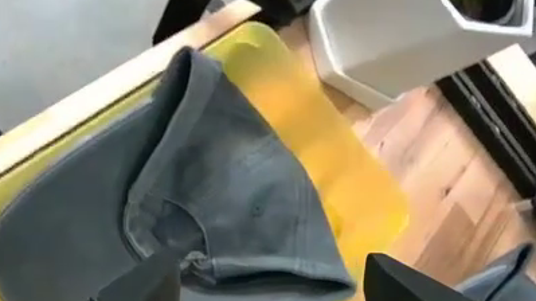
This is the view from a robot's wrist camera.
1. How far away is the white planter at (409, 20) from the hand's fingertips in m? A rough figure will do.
0.28 m
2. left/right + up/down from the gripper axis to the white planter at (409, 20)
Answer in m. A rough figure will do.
right 0.11 m, up 0.07 m
